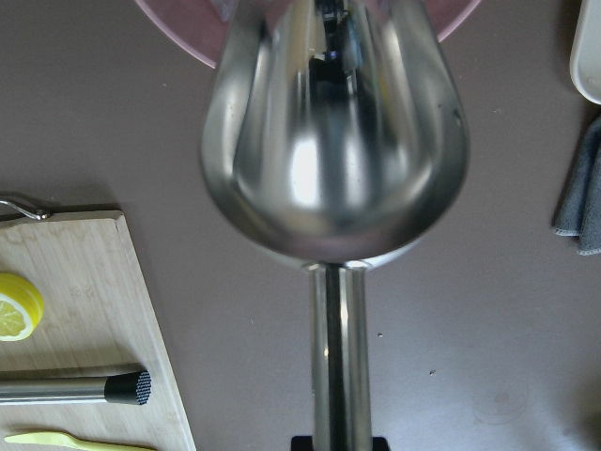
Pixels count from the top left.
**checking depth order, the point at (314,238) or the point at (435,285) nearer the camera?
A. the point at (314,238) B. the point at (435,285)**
A

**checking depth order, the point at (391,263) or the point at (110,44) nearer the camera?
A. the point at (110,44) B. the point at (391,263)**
A

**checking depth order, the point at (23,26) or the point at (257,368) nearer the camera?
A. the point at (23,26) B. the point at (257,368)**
A

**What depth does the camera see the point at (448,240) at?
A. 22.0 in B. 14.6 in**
B

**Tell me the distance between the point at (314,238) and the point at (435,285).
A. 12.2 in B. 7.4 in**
A

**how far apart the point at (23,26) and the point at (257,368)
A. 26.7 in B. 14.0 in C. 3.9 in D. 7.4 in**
B

